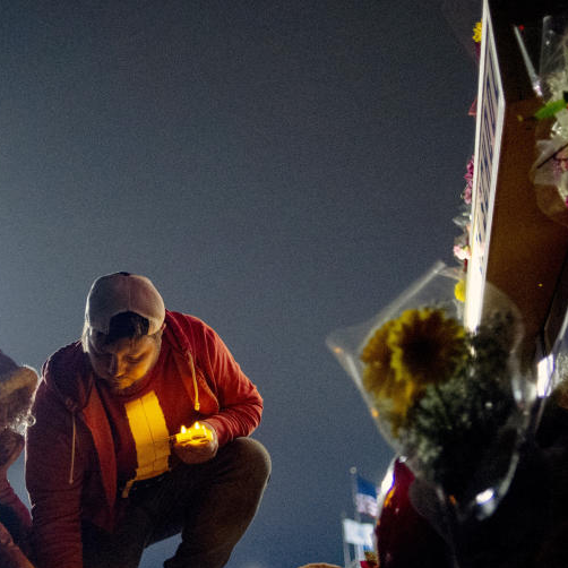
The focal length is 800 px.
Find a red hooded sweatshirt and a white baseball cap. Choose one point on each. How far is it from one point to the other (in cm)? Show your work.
Red hooded sweatshirt: pixel (97, 442), depth: about 230.7 cm
White baseball cap: pixel (122, 301), depth: about 217.2 cm
Gap across the image: about 40.9 cm
Depth gap = 230.7 - 217.2 = 13.5 cm
Distance = sqrt(gap across the image^2 + depth gap^2) = sqrt(40.9^2 + 13.5^2) = 43.1 cm
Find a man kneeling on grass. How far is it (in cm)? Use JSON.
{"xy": [140, 459], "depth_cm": 241.4}
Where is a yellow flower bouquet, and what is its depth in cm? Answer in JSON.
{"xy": [445, 390], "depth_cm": 132.4}
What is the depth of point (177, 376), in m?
2.380
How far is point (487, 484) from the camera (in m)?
1.336
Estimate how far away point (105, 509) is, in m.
2.397
